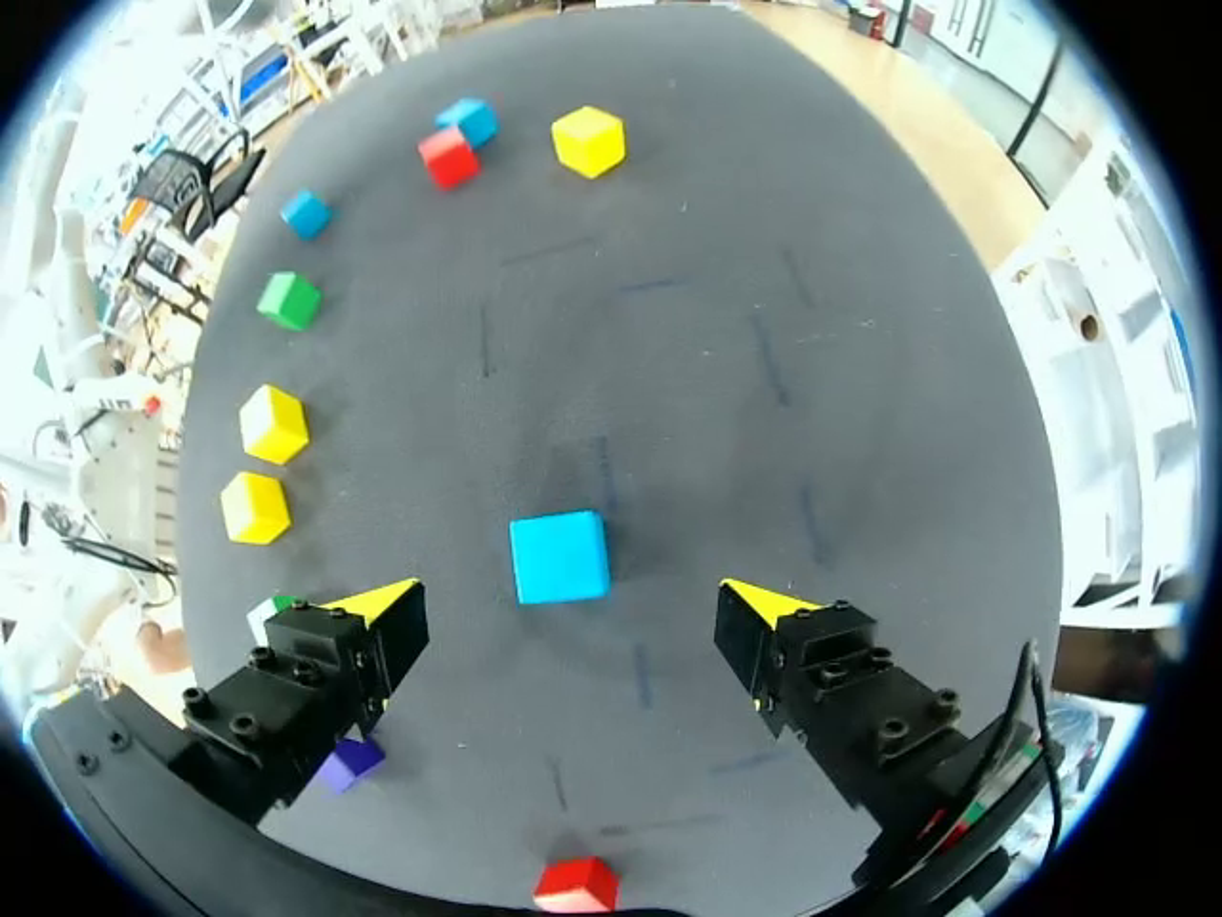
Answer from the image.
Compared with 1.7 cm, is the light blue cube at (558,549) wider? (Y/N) Y
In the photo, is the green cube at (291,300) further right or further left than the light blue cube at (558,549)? left
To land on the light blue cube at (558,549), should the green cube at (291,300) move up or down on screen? down
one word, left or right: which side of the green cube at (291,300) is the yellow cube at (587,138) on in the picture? right
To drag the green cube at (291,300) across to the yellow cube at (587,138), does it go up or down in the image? up
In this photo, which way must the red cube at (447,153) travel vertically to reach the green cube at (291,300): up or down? down
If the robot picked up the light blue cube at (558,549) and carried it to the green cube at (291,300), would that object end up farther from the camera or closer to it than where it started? farther
